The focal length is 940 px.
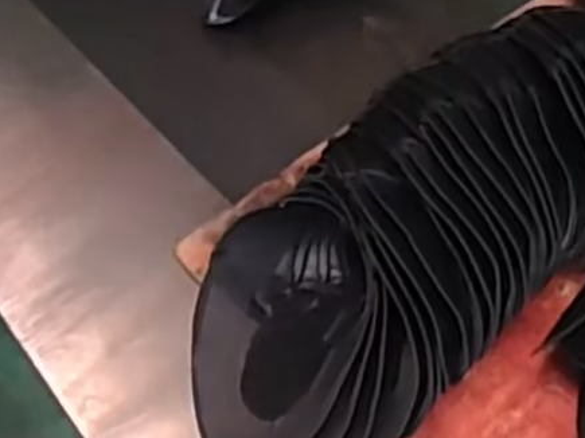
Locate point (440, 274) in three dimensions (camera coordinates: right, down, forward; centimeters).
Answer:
(11.1, 4.2, 69.3)

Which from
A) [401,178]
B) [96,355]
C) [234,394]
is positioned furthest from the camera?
[96,355]

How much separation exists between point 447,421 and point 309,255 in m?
0.20

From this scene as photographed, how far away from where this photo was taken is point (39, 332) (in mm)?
906

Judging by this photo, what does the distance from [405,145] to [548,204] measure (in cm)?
12.3

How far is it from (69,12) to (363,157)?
0.63m

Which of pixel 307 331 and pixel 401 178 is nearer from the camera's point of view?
pixel 401 178

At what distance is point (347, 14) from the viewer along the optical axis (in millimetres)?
1147

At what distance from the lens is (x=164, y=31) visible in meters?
1.18

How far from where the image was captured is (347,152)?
76.1 cm

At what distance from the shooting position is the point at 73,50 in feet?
3.88

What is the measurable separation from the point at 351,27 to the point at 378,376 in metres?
0.55

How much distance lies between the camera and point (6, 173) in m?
1.07

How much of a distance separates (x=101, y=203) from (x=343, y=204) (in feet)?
1.22

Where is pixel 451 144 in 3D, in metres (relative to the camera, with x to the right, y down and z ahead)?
(0.126, -0.059, 0.736)

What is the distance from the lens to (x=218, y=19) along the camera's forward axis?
1169mm

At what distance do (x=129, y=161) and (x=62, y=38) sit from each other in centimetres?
24.8

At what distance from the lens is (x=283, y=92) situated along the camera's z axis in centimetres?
106.2

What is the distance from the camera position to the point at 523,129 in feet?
2.48

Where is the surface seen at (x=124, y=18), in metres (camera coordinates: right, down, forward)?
(-0.203, -0.247, 1.204)

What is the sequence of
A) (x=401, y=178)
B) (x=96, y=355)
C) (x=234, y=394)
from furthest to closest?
1. (x=96, y=355)
2. (x=234, y=394)
3. (x=401, y=178)

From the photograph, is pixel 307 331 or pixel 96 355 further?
pixel 96 355
